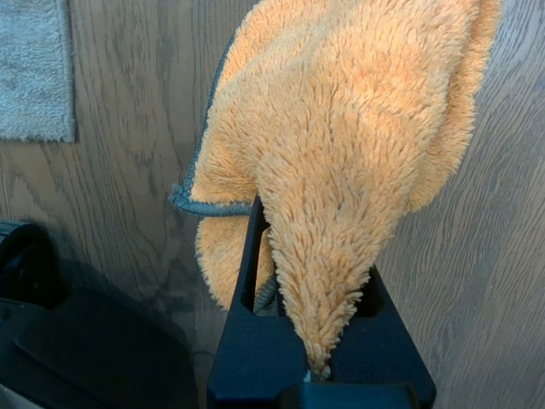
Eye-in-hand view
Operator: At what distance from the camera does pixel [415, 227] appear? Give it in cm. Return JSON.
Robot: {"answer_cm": 49.3}
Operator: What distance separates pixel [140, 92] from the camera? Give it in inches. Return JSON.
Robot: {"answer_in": 17.2}
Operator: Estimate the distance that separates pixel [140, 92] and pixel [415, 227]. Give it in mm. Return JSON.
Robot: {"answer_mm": 368}
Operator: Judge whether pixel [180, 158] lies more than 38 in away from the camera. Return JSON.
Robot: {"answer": false}
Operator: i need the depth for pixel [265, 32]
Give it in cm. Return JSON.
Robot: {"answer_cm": 12.7}
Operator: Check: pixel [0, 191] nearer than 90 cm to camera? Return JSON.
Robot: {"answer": true}
